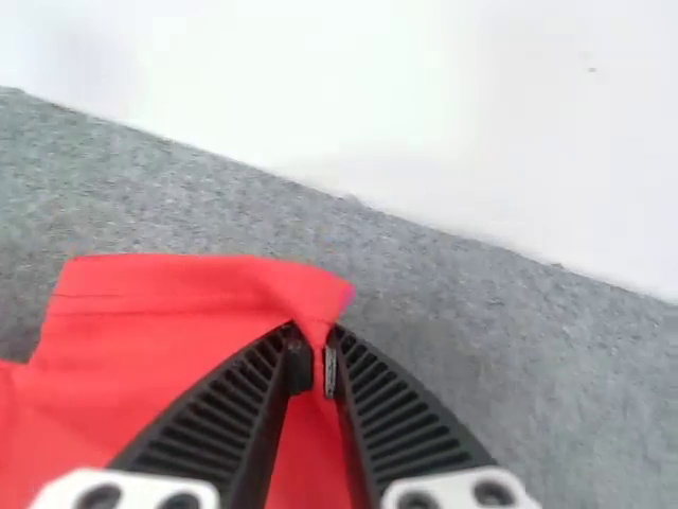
nearer to lens (the spot at (528, 276) / the spot at (395, 401)) ... the spot at (395, 401)
measured depth of the spot at (227, 189) ... 11.2 inches
dist the spot at (227, 189) to the grey tabletop at (510, 351) ... 7.4 inches
the spot at (384, 174) depth ... 11.4 inches
the grey tabletop at (510, 351) depth ... 10.5 inches
